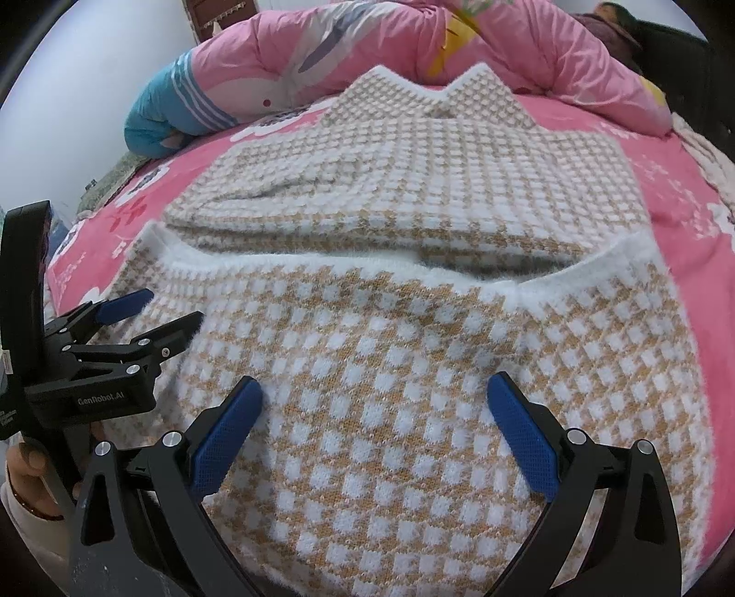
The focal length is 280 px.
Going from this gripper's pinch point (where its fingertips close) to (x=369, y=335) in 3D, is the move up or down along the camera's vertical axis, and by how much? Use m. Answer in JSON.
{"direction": "up", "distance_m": 0.024}

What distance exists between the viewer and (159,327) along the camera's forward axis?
122mm

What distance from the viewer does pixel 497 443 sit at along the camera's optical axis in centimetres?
8.7

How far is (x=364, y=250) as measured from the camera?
14.2cm

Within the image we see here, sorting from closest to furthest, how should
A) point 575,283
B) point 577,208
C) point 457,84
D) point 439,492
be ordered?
point 439,492
point 575,283
point 577,208
point 457,84

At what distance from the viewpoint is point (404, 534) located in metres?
0.072

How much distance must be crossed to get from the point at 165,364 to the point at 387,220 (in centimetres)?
14.7

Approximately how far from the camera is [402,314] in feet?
0.374

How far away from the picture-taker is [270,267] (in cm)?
13.6

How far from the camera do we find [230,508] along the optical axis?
0.259 feet

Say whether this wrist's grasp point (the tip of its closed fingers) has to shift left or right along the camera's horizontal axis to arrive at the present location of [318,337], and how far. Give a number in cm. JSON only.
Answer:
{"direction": "left", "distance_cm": 2.4}

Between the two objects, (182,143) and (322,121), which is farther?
(182,143)

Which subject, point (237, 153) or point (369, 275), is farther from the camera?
point (237, 153)

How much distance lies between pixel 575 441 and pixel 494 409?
0.037m

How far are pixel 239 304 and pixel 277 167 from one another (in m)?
0.148

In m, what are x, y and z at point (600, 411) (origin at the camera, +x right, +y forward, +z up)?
(0.092, 0.083, -0.044)

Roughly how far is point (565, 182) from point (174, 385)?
26.9cm

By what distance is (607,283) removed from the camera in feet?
0.322

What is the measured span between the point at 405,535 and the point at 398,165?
202 millimetres

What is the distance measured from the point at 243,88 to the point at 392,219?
0.668 metres

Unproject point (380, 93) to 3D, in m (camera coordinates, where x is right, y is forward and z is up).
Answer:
(0.005, 0.272, 0.251)

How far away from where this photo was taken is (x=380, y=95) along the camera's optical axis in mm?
272

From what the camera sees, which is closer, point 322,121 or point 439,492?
point 439,492

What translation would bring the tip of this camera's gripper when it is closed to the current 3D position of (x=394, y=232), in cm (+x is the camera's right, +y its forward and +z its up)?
(0.8, 0.6, 7.1)

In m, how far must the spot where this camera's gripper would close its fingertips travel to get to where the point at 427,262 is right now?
0.062

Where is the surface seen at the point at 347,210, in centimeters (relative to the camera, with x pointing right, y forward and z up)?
(-1.6, 14.9, 5.1)

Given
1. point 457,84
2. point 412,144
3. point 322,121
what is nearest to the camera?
point 412,144
